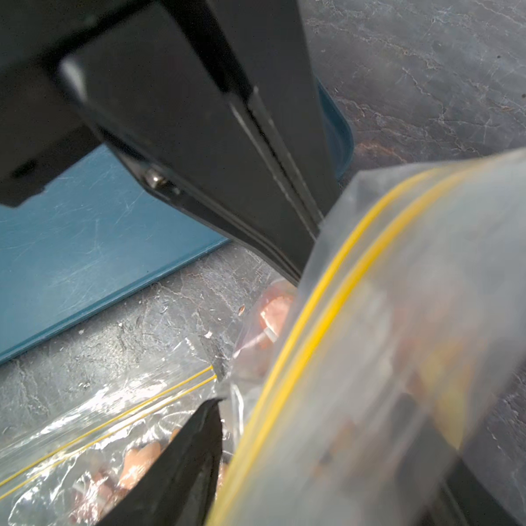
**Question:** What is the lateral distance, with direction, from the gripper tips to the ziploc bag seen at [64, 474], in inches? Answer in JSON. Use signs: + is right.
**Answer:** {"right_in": -5.4}

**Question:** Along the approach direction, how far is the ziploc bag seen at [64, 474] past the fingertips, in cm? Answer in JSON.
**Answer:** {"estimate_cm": 3.4}

